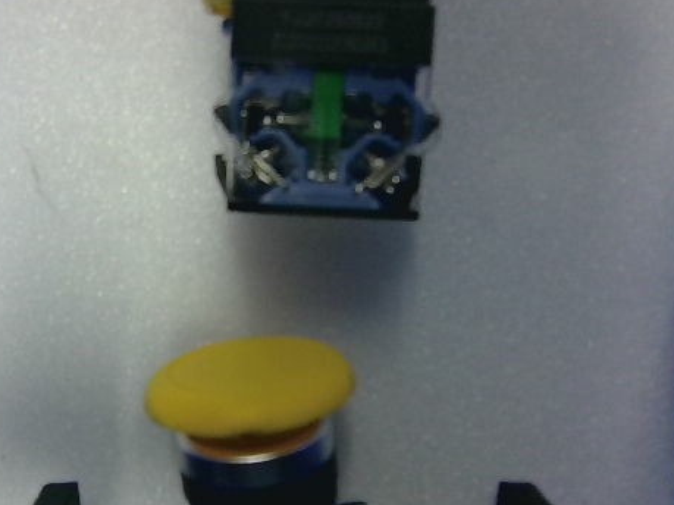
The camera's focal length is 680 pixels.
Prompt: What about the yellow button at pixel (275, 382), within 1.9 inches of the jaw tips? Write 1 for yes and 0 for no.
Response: 1

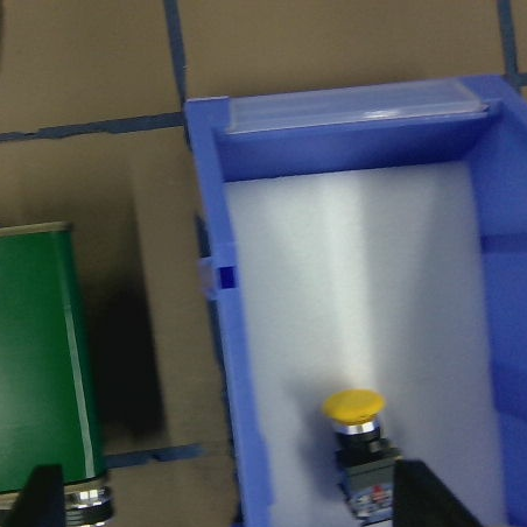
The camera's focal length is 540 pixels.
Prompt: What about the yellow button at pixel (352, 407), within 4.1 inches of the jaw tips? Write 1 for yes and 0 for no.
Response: 0

